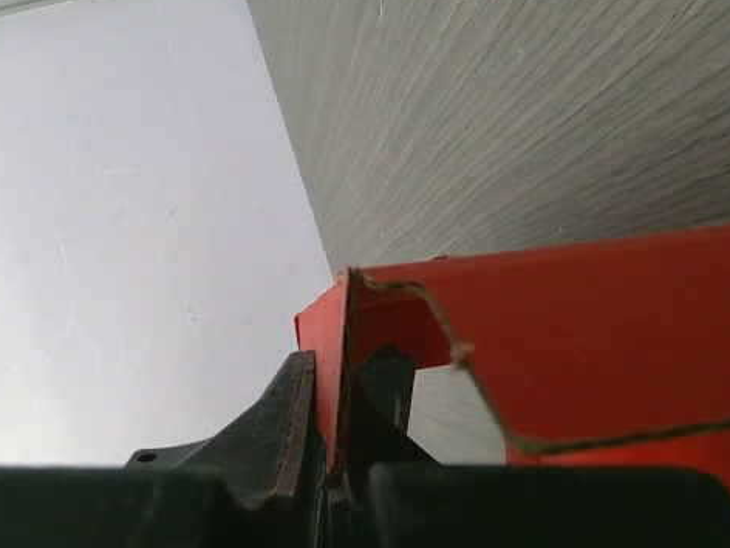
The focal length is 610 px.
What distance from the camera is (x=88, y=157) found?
70.6 cm

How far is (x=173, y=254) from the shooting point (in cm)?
71.2

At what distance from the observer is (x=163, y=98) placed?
2.377 feet

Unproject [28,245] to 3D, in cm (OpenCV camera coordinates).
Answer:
(-39.6, -3.4, 68.8)

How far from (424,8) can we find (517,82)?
66mm

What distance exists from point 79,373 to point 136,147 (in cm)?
27.6

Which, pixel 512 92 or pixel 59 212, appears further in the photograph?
pixel 59 212

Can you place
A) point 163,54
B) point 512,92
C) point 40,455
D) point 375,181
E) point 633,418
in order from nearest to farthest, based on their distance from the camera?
point 633,418 < point 512,92 < point 375,181 < point 40,455 < point 163,54

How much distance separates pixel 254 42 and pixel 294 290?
308mm

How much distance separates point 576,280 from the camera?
0.254ft

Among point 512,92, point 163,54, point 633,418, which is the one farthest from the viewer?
point 163,54

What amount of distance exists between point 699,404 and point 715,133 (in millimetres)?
71

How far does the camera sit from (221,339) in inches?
28.04

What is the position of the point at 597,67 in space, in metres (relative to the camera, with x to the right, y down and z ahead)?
(0.052, -0.047, 0.142)

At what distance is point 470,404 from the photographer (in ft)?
1.015

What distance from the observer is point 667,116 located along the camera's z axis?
0.126 metres

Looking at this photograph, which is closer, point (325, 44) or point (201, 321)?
point (325, 44)

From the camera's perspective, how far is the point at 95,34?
0.718 m

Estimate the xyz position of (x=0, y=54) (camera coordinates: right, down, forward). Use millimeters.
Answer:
(-433, -260, 700)

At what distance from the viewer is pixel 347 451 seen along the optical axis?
89 millimetres

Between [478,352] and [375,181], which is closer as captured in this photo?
[478,352]

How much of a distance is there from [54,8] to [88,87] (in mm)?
104
